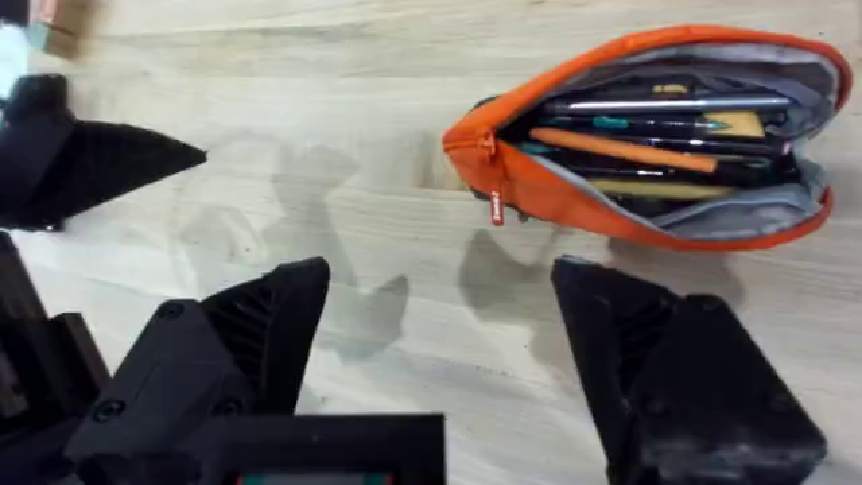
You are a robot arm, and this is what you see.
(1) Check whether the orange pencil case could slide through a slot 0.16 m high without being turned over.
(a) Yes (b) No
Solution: (a) Yes
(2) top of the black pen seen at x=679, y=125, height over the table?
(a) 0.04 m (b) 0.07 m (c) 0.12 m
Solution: (a) 0.04 m
